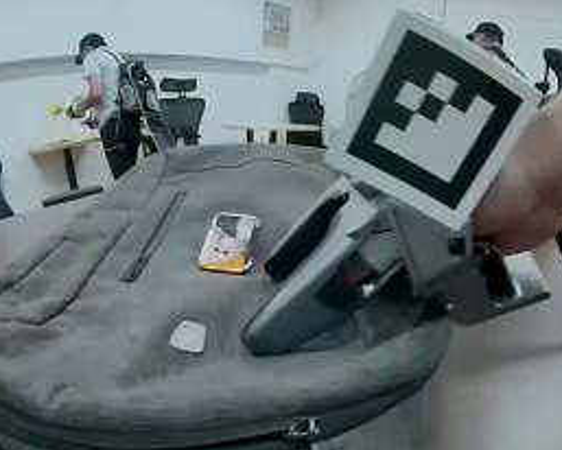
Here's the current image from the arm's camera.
**Question:** Need the farther of the spot at (130, 344) and the spot at (552, 326) from the camera.
**Answer:** The spot at (552, 326).

**Question:** How far back from the lens is the spot at (62, 112)?
**Answer:** 2.820 m.

**Question:** whats closer to the camera the spot at (361, 49) or the spot at (302, 298)
**Answer:** The spot at (302, 298).

**Question:** What depth does the camera see the spot at (388, 95) at?
**Answer:** 0.118 m.

**Question:** what is distance between the spot at (62, 112) and the spot at (302, 298)
**Answer:** 3.511 m.

**Question:** Is the spot at (381, 389) at less than 0.07 m from the camera? Reply YES or NO.
**Answer:** NO.

**Question:** I need the actual distance from the spot at (130, 344) to the spot at (361, 49), not the on-screen one.
**Answer:** 4.529 m.

